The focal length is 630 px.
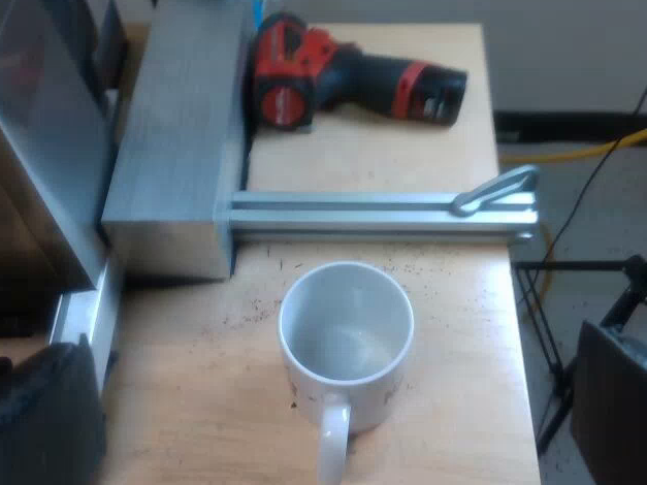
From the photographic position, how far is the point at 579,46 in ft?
4.374

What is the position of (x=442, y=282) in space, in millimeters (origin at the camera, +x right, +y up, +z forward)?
(94, -31, 495)

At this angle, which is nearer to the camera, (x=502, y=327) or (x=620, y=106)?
(x=502, y=327)

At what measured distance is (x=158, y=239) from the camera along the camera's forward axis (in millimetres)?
453

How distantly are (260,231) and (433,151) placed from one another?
0.178 metres

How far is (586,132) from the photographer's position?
154.8 centimetres

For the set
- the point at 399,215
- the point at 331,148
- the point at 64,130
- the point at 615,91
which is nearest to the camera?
the point at 64,130

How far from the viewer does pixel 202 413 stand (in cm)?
44.2

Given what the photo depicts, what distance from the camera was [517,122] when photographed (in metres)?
1.528

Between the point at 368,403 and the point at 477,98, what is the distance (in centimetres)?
34.4

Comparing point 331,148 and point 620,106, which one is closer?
point 331,148

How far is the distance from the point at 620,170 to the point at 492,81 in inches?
16.44

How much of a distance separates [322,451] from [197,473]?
0.112m

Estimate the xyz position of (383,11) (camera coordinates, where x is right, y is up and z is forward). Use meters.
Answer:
(0.120, 0.462, 1.276)

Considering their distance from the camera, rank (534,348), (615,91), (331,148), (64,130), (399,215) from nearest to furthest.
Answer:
1. (64,130)
2. (399,215)
3. (331,148)
4. (534,348)
5. (615,91)

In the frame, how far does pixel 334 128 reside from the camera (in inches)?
23.11

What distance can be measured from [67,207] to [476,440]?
306 mm

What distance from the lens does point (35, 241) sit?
39.6 centimetres

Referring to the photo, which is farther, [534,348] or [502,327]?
[534,348]

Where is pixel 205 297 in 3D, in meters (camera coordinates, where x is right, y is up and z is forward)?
(-0.092, -0.043, 0.493)

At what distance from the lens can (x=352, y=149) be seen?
1.879 ft

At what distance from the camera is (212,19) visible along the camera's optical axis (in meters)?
0.554

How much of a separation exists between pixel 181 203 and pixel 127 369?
12.9cm
